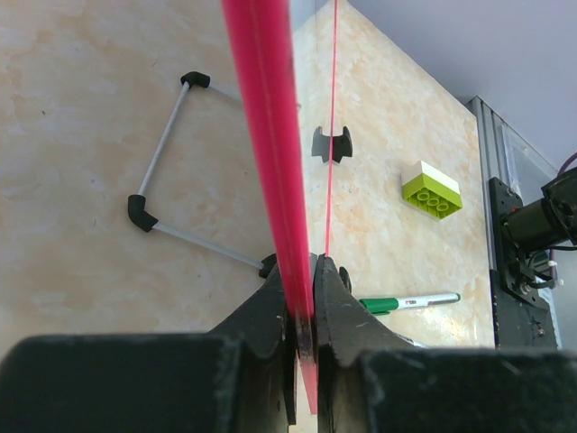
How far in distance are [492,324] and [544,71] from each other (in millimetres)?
496

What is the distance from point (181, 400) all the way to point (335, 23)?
1.897 ft

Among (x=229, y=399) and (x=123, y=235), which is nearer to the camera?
(x=229, y=399)

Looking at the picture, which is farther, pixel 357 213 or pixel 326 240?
pixel 357 213

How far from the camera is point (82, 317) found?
217 mm

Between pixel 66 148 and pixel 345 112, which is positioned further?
pixel 345 112

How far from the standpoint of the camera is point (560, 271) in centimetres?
58.2

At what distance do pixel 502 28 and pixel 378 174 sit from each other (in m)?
0.416

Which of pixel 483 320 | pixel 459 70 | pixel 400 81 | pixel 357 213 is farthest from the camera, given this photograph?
pixel 459 70

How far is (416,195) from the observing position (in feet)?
1.430

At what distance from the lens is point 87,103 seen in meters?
0.276

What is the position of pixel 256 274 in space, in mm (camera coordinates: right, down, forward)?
(-23, 43, 289)

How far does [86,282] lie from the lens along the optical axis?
0.226 meters

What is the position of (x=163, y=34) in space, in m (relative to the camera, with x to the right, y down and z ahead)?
(-0.109, -0.159, 0.344)

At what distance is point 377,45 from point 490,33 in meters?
0.221

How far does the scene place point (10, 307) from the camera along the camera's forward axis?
0.202 metres

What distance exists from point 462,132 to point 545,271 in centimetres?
24.3

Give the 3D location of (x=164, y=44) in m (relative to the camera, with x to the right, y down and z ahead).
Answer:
(-0.107, -0.149, 0.340)

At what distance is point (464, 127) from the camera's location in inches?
24.62

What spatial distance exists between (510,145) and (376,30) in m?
0.331

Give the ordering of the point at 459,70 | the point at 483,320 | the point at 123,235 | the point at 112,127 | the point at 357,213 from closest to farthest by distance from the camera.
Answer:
1. the point at 123,235
2. the point at 112,127
3. the point at 357,213
4. the point at 483,320
5. the point at 459,70

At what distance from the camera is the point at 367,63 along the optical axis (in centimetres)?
53.4

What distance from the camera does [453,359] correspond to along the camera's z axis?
36 mm
